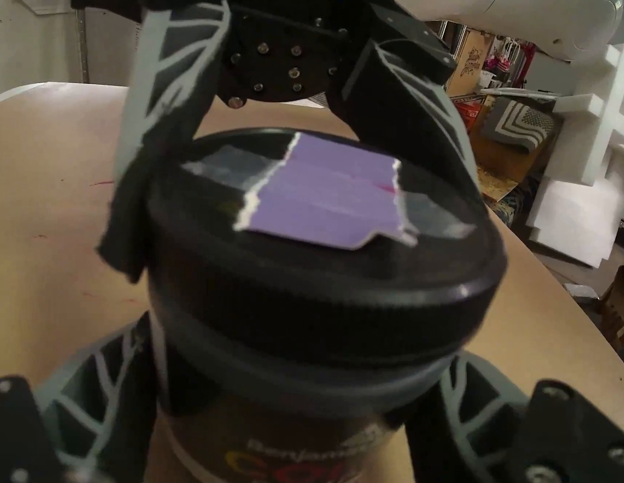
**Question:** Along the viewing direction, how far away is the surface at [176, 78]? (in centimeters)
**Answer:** It's about 7.5 centimetres away.

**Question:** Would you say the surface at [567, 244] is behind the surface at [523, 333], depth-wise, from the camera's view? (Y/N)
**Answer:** Y

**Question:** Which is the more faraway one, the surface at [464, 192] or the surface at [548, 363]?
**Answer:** The surface at [548, 363] sits farther back.

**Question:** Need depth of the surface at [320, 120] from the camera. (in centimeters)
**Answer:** It's about 40.5 centimetres away.

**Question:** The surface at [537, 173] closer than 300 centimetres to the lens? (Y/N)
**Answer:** Y

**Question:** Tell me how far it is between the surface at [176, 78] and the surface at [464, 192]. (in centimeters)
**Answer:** About 7.9 centimetres, straight-line.

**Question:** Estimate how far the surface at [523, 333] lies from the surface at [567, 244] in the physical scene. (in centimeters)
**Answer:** I get 214.1 centimetres.

